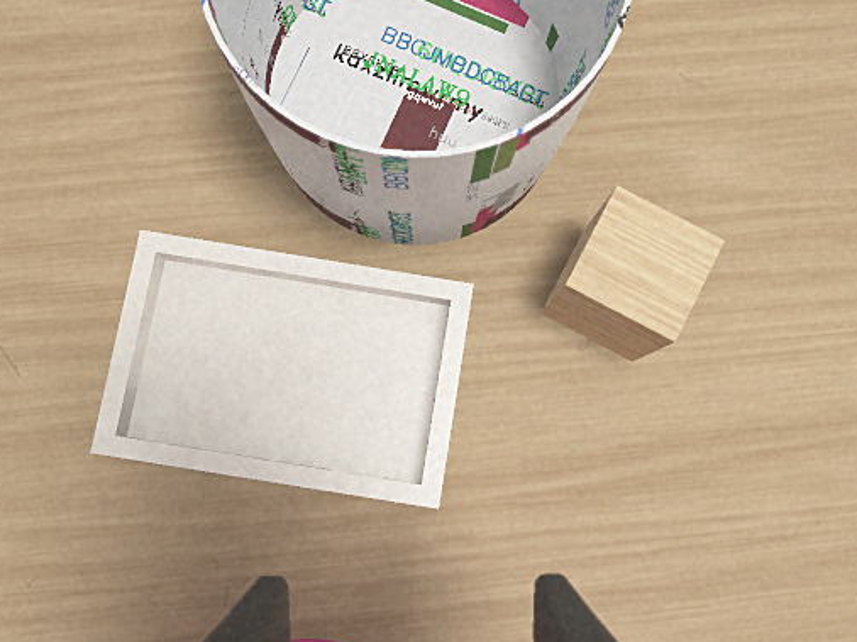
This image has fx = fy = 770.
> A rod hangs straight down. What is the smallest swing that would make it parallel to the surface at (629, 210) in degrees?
90
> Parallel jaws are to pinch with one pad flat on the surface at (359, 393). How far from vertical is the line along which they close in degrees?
0
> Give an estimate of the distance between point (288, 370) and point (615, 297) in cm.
11
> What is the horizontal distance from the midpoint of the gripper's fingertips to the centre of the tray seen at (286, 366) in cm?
7
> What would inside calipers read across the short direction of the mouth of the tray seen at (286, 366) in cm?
6
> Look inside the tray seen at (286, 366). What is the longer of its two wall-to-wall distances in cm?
10
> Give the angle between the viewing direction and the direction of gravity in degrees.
11
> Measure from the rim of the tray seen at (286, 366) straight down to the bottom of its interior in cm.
1
